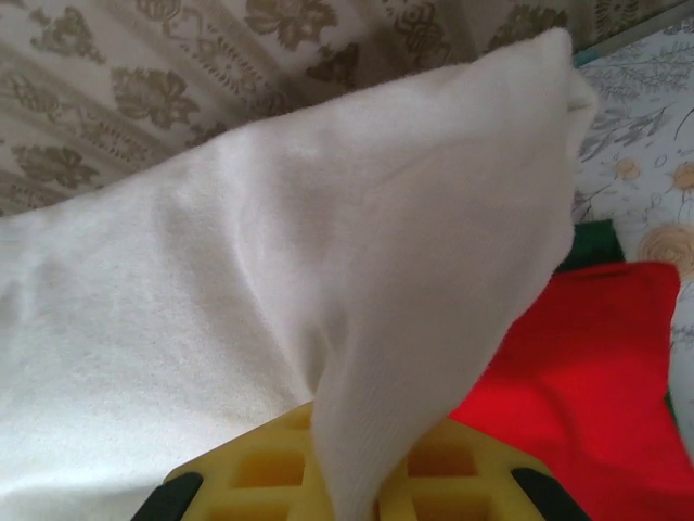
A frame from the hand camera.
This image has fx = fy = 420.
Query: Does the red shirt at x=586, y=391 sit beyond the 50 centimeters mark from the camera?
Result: No.
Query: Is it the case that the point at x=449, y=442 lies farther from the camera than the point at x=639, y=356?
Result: No.
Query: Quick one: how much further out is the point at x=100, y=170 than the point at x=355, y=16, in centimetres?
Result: 10.9 centimeters.
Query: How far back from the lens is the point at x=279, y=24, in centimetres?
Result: 30.7 centimeters.
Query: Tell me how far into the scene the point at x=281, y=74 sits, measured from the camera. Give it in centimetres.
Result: 34.7 centimeters.
